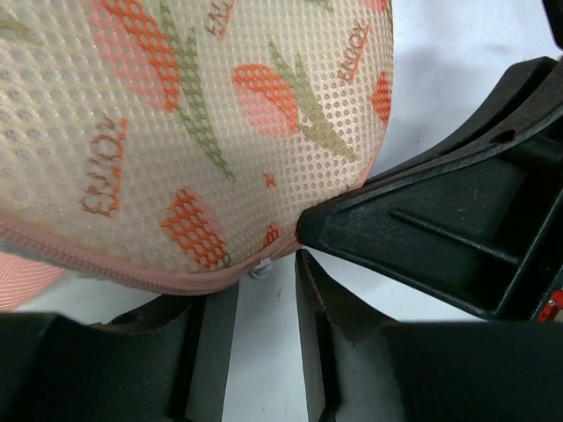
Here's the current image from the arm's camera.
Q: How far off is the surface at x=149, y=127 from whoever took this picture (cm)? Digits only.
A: 7.6
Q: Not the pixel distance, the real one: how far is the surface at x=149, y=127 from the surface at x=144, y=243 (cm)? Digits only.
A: 2.6
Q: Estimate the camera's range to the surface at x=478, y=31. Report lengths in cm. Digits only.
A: 27.1
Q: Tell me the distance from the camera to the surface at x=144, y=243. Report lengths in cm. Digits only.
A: 7.6
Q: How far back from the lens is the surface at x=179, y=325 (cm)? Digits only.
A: 7.1
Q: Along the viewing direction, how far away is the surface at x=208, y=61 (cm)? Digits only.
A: 8.8
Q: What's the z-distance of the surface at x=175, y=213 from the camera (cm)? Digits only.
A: 8.2
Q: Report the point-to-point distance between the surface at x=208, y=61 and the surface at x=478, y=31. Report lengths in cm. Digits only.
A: 27.2
